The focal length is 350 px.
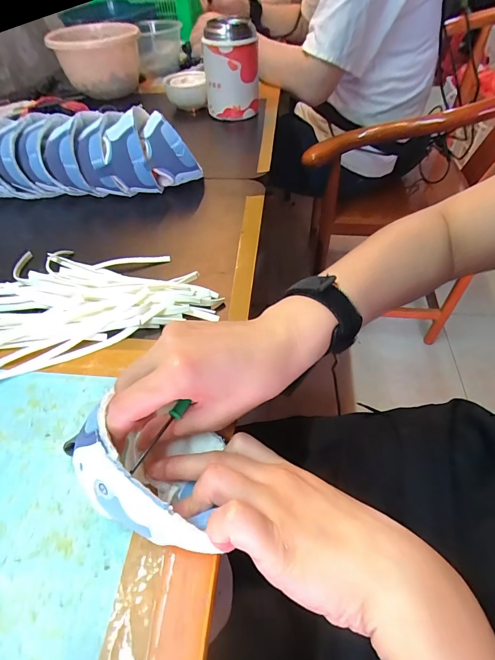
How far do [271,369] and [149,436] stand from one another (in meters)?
0.091

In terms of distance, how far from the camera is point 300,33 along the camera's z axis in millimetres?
1345

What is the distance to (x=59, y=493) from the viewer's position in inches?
9.19

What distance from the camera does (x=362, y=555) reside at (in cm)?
16.4

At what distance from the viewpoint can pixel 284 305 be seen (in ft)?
0.856

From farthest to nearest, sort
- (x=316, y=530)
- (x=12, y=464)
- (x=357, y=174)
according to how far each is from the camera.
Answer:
(x=357, y=174) → (x=12, y=464) → (x=316, y=530)

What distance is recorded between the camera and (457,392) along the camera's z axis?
3.802ft

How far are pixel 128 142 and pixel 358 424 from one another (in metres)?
0.461

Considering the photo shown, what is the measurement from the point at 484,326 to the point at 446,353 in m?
0.220

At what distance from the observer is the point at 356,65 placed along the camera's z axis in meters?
0.772

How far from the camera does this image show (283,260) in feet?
5.425

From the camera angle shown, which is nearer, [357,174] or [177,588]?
[177,588]

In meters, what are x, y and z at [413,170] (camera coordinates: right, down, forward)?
(0.516, -0.496, 1.100)

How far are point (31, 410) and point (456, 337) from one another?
139.8 centimetres

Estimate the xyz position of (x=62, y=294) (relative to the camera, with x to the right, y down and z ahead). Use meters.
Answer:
(-0.178, -0.034, 0.340)

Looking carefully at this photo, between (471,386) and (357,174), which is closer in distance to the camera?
(357,174)

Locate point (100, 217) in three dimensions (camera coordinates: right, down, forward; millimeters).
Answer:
(-200, -154, 482)

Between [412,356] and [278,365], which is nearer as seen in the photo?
[278,365]

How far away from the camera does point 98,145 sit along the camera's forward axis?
427mm

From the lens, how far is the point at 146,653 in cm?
18.2

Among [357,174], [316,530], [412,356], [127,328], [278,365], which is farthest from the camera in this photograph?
[412,356]

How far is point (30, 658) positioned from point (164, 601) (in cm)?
7.0
